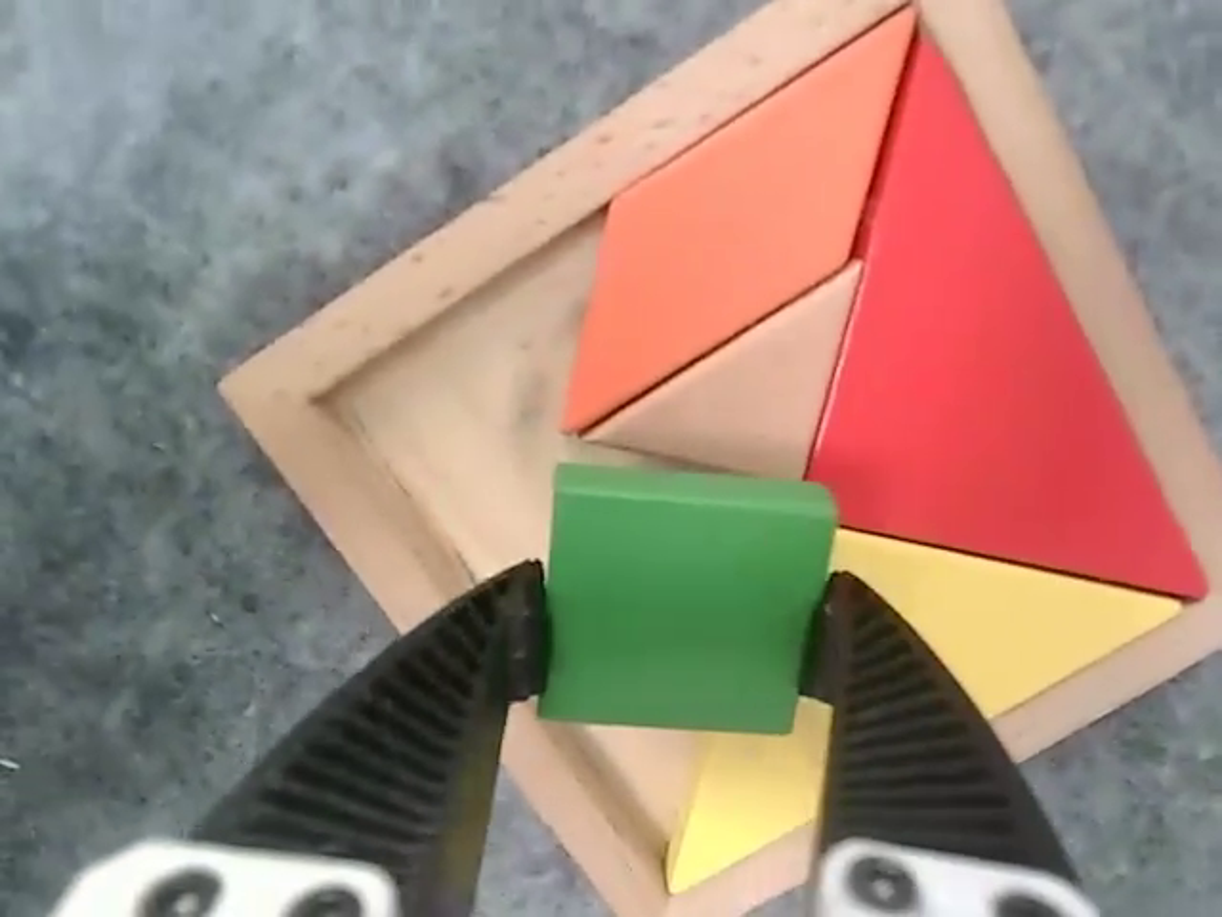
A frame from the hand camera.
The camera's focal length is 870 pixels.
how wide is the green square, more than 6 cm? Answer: No.
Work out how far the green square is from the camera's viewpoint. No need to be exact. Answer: 12 cm.
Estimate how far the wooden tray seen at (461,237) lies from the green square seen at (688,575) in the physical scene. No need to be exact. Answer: 6 cm.
